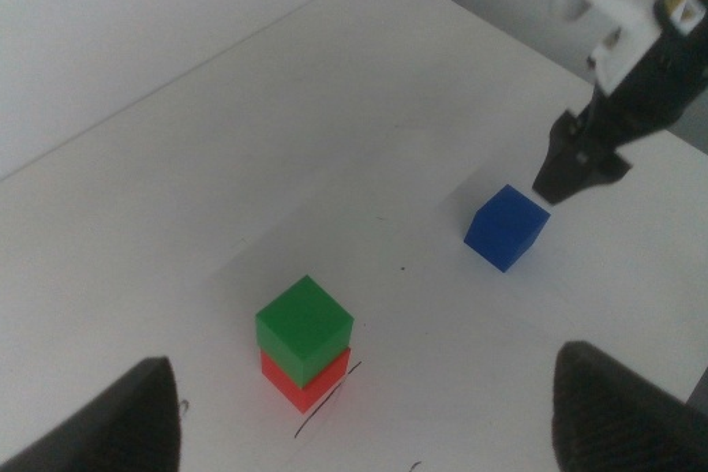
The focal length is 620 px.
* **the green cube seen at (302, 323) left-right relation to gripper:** left
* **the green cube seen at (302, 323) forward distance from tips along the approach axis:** 0.275 m
